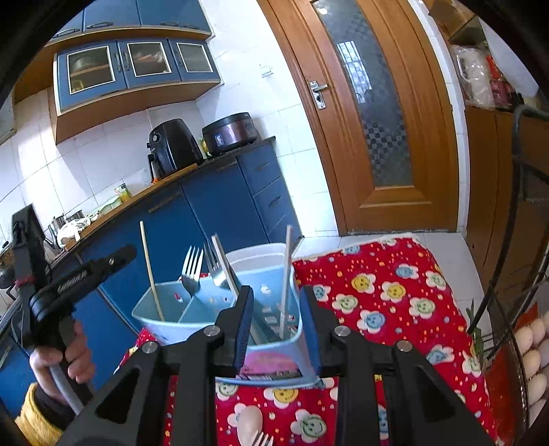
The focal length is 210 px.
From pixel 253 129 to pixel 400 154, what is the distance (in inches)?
34.74

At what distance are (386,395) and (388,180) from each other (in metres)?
1.30

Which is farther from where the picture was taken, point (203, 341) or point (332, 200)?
point (332, 200)

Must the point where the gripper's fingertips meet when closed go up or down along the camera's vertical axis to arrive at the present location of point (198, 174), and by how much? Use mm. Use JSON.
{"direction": "up", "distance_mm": 301}

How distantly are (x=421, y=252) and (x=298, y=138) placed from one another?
113.0cm

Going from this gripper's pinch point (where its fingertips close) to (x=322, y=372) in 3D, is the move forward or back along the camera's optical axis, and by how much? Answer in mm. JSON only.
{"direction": "back", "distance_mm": 64}

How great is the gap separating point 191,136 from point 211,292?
1.01 metres

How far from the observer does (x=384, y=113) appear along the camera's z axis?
0.90 m

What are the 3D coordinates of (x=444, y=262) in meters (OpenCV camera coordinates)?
(0.938, 0.134, 0.886)

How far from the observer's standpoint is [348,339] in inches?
2.81

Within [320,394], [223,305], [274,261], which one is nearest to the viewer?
[320,394]

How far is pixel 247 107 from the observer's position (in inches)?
47.72

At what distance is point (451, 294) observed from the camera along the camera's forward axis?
0.22 metres

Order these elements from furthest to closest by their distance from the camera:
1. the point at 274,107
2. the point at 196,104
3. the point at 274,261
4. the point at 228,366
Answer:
the point at 196,104, the point at 274,107, the point at 274,261, the point at 228,366

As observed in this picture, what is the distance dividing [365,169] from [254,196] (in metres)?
0.69

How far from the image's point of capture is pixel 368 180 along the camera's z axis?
1.17 metres

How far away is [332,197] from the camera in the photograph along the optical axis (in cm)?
133.6

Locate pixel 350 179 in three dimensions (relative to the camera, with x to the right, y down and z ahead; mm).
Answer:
(466, -368, 1217)

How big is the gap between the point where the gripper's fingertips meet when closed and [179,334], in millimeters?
116

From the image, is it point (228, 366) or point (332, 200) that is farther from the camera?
point (332, 200)

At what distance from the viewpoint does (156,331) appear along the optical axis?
188 millimetres

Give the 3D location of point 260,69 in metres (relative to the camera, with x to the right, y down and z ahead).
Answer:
(-0.090, -1.069, 1.014)

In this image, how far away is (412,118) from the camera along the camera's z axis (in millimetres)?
830

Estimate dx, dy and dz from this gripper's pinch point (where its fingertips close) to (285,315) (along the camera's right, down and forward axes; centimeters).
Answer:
(0.9, 3.8, 6.5)

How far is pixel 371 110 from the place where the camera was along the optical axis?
925mm

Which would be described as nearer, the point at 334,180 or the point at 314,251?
the point at 334,180
